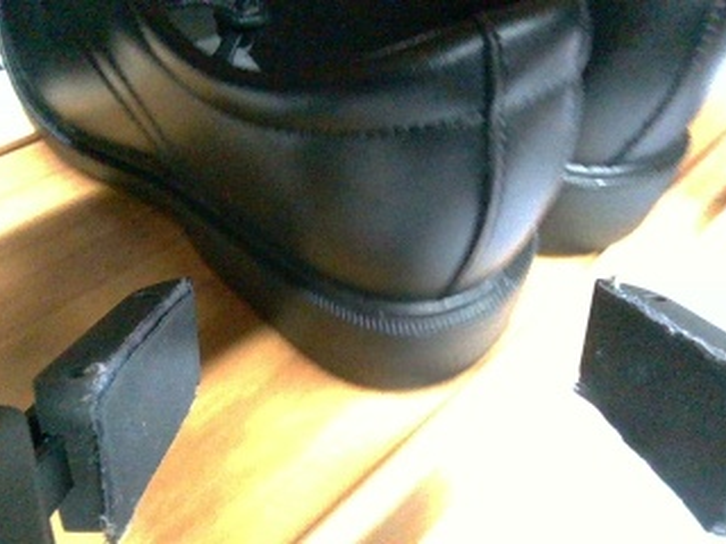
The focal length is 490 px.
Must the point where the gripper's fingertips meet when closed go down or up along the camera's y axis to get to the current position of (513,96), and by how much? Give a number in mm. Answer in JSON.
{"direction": "up", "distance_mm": 42}

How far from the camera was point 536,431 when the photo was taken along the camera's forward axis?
0.145 meters

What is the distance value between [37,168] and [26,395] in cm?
9.6

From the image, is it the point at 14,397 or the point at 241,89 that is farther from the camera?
the point at 14,397

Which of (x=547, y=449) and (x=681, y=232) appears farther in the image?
(x=681, y=232)

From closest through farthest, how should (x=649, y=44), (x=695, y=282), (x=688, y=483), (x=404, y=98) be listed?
(x=688, y=483)
(x=404, y=98)
(x=649, y=44)
(x=695, y=282)

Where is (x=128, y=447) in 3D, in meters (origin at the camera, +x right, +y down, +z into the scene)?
(-0.033, 0.025, 0.067)

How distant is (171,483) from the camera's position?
0.126 metres

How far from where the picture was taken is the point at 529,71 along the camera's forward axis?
0.317 ft

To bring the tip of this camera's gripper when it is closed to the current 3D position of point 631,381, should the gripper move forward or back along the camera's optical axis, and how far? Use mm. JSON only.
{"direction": "back", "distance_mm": 37}

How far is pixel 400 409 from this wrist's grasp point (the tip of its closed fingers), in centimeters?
4.6

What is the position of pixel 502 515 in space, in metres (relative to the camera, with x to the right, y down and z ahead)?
(0.037, 0.065, 0.131)

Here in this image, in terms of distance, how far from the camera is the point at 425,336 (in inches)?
5.24

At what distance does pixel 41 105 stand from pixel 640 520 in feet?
0.749

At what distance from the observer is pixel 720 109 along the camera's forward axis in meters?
0.244

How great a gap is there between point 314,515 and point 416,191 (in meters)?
0.086

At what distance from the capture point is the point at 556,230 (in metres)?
0.176

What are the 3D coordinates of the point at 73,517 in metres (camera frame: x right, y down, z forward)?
(-0.037, 0.031, 0.061)

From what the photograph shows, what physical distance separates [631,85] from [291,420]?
5.44 inches

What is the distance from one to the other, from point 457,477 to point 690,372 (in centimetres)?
8.3

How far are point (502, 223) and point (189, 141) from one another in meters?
0.082

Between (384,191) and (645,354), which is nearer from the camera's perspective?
(645,354)

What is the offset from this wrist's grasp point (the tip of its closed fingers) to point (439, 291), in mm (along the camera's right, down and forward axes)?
(14, -3, 14)

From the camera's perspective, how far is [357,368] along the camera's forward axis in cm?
14.3

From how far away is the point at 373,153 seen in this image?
9.9 cm

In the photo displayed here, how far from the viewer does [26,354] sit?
0.144m

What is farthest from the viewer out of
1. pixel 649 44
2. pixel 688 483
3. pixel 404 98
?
pixel 649 44
